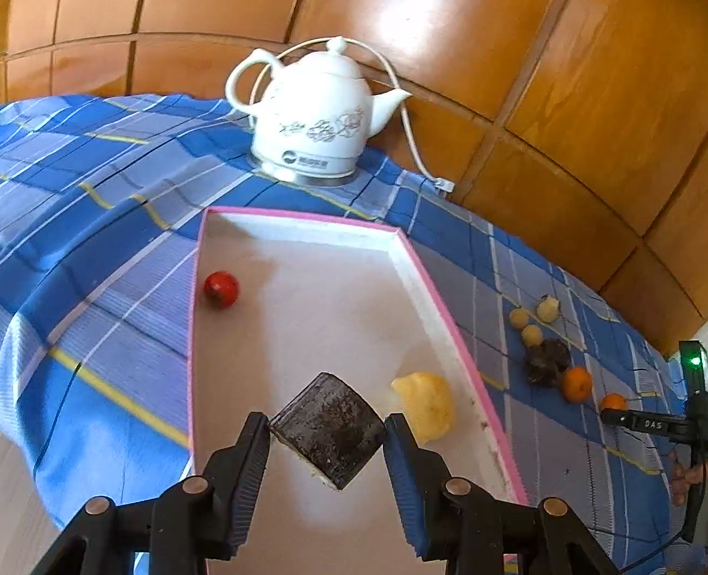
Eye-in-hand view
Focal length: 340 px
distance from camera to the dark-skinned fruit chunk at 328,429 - 103 mm
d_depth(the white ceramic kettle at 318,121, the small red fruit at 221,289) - 149 mm
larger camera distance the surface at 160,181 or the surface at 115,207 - the surface at 160,181
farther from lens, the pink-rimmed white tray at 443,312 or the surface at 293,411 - the pink-rimmed white tray at 443,312
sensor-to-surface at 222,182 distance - 360 mm
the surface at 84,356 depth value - 160 mm
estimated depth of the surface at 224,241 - 276 mm
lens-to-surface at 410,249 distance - 318 mm
